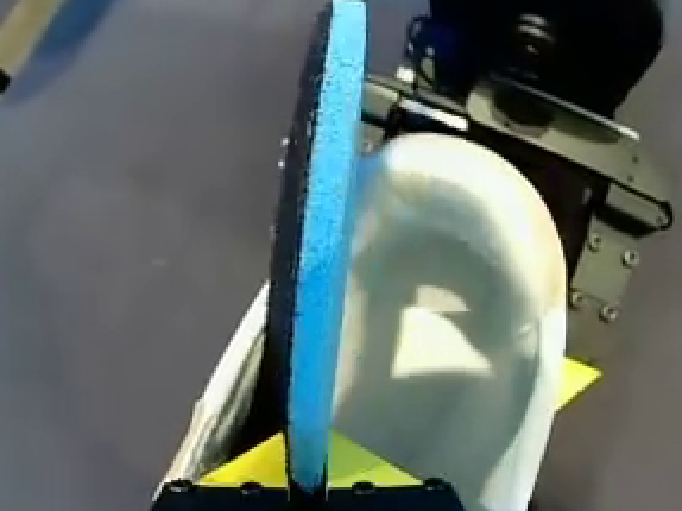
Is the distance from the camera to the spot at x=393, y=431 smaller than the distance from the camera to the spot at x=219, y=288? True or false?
True.

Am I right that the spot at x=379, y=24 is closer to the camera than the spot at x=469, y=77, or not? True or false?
False.

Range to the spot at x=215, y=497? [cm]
8.2cm.

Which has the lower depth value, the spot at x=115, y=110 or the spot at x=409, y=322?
The spot at x=409, y=322.

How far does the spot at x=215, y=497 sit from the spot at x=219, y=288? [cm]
15.6cm.

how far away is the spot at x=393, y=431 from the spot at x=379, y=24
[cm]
22.0cm.

